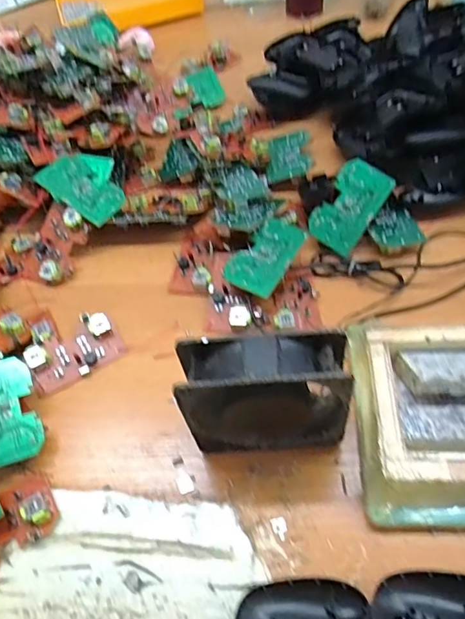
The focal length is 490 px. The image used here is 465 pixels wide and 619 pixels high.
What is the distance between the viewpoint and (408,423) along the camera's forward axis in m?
0.384

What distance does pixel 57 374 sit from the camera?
46.6 cm

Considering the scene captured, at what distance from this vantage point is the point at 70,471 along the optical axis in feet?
1.343

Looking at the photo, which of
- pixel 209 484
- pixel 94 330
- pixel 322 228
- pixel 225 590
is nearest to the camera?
pixel 225 590

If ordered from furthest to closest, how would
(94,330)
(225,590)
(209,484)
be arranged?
(94,330)
(209,484)
(225,590)

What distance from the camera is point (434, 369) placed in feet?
1.281

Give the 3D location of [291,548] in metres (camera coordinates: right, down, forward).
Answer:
(0.045, 0.181, 0.359)

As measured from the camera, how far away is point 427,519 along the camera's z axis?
0.353 meters

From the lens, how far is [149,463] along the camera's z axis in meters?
0.410

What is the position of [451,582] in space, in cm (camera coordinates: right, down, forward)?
(15.0, 18.7, 32.1)

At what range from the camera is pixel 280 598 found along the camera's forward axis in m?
0.330

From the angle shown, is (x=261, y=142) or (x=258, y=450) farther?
(x=261, y=142)

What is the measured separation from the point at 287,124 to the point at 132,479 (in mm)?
493

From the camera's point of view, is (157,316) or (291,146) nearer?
(157,316)

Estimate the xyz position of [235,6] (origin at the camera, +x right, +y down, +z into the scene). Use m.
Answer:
(0.005, -0.532, 0.895)

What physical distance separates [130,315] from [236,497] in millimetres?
222

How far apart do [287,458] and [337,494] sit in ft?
0.160

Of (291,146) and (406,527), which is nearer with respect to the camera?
(406,527)

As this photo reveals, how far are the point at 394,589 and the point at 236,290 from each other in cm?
29.3

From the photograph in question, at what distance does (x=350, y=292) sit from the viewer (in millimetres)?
498

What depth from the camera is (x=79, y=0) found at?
0.919 m

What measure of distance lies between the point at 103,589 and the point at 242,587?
0.340ft

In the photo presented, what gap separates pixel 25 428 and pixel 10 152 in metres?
0.345
